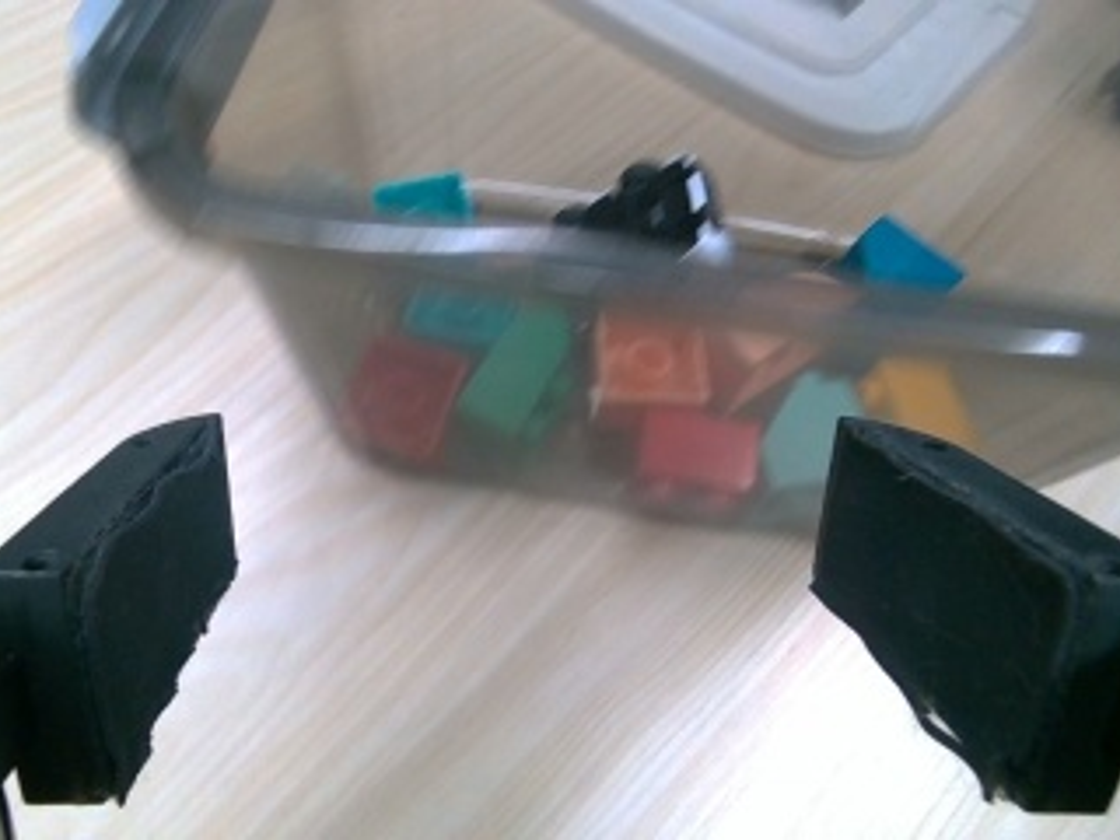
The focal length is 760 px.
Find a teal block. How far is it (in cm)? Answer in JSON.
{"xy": [449, 316], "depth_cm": 15.1}
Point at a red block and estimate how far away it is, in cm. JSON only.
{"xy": [411, 376], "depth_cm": 18.1}
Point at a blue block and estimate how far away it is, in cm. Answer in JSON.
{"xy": [894, 257], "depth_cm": 24.1}
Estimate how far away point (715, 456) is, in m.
0.19
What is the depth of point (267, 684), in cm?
21.3
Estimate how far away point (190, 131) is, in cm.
14.7
